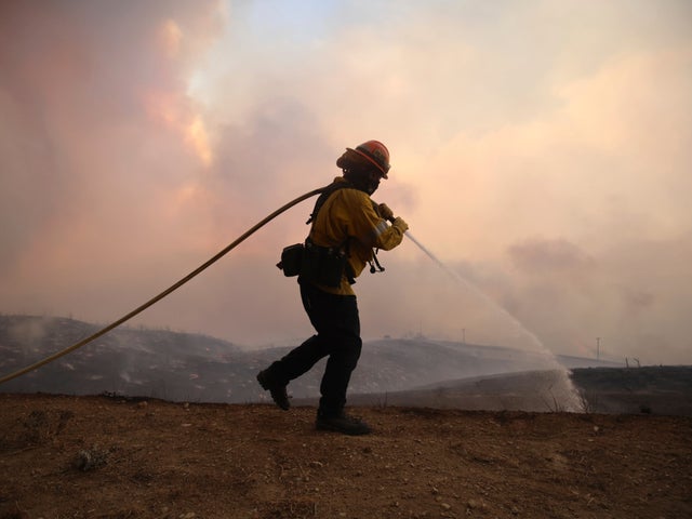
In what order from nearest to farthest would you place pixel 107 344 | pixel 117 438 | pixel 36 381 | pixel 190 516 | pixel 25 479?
pixel 190 516 < pixel 25 479 < pixel 117 438 < pixel 36 381 < pixel 107 344

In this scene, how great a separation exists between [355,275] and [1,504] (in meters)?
3.10

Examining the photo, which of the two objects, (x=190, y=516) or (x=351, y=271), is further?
(x=351, y=271)

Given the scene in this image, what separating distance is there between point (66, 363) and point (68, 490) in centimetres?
5428

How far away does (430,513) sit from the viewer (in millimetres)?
2464

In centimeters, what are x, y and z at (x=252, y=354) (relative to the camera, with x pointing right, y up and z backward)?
(-1406, -1416, -6297)

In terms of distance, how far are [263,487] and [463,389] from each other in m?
29.6

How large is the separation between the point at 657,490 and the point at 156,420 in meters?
4.42

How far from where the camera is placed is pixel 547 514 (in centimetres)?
251

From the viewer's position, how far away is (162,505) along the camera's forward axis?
8.51ft

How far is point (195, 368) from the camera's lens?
53.8 m

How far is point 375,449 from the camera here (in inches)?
133

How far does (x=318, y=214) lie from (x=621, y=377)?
1939 cm

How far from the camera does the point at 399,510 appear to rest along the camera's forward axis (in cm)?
247

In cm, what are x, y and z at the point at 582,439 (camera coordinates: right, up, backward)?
(208, -158, -377)

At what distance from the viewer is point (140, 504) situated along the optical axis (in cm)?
261

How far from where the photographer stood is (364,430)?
3955 mm

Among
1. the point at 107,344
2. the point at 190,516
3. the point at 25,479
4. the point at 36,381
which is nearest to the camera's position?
the point at 190,516

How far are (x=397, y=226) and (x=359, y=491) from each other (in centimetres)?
230

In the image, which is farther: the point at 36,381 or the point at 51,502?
the point at 36,381

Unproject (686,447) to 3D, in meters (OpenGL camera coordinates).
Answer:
(2.79, -1.54, -3.54)

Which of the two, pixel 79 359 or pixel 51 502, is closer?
pixel 51 502

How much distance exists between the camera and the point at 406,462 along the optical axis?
124 inches
